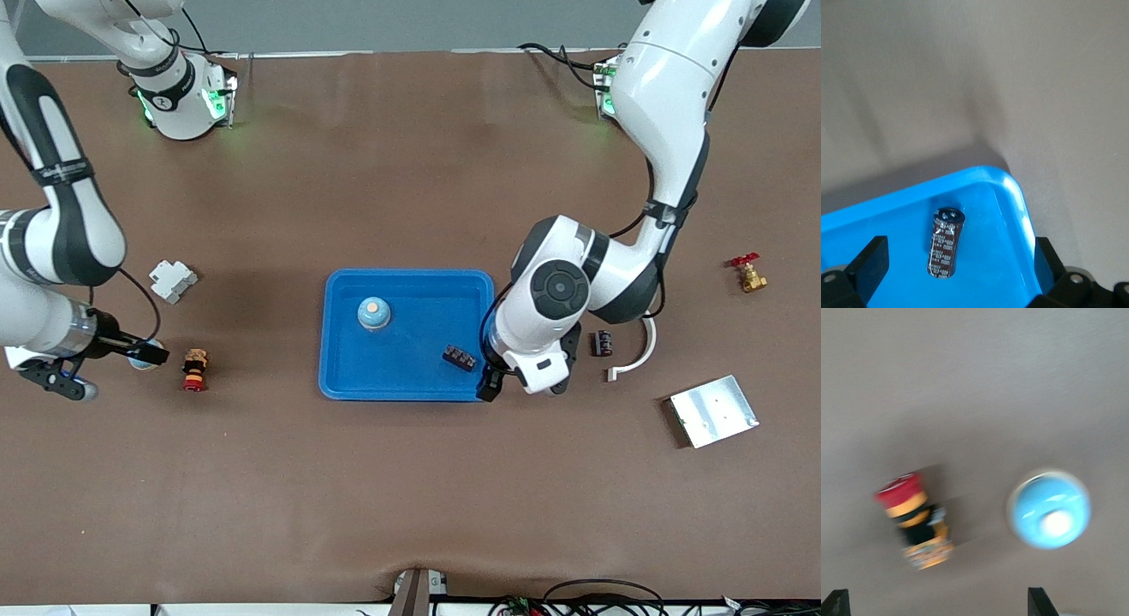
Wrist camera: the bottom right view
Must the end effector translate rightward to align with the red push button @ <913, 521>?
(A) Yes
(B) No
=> (B) No
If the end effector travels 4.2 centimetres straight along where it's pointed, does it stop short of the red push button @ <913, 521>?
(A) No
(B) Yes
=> (B) Yes
